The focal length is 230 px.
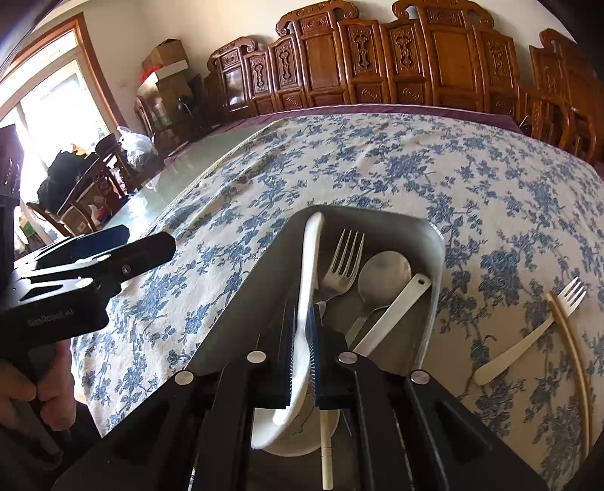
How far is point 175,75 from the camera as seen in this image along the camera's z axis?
49.34 inches

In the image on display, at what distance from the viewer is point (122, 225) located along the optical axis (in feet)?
0.540

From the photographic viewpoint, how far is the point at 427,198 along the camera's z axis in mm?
240

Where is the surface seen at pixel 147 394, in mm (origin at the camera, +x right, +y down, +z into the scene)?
(-154, 140, 163)

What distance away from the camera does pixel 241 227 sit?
0.297 meters

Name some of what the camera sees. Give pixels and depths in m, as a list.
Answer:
- metal tray (433, 242): 0.145 m
- white spoon (308, 272): 0.145 m

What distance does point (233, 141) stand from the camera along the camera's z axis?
2.054 ft

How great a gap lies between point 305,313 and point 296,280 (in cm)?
8.3

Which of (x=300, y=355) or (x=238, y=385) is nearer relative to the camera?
(x=238, y=385)

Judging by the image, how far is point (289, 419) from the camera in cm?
9.9

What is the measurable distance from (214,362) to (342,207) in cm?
15.2

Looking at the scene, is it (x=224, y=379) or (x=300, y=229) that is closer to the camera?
(x=224, y=379)

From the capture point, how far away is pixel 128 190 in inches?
43.93

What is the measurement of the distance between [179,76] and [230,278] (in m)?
2.037

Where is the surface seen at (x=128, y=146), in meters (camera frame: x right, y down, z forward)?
(-1.384, -0.871, 1.331)

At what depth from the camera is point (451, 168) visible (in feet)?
0.883

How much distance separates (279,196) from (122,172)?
130.9cm
